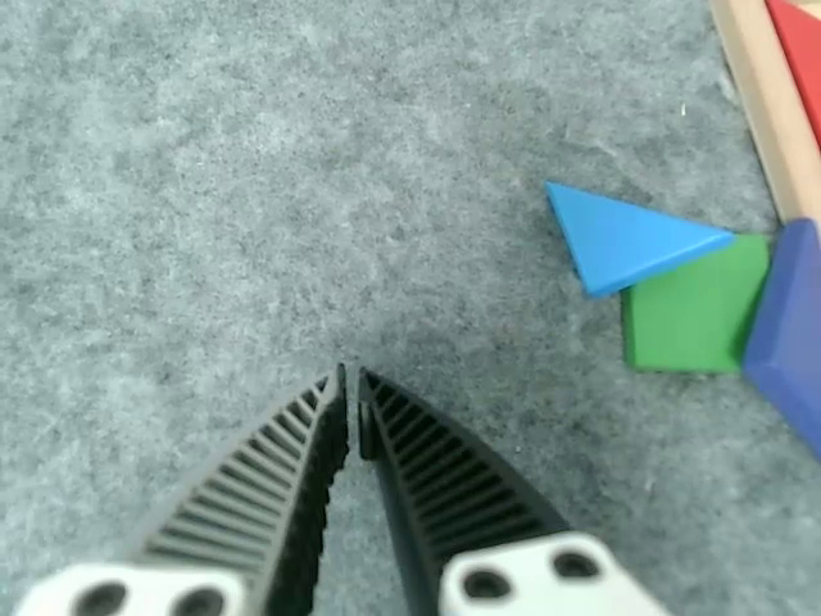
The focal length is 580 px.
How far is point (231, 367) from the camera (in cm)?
14.3
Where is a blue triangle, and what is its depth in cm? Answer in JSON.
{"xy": [629, 238], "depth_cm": 13.6}
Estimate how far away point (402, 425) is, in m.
0.111
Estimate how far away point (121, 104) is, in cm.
15.9
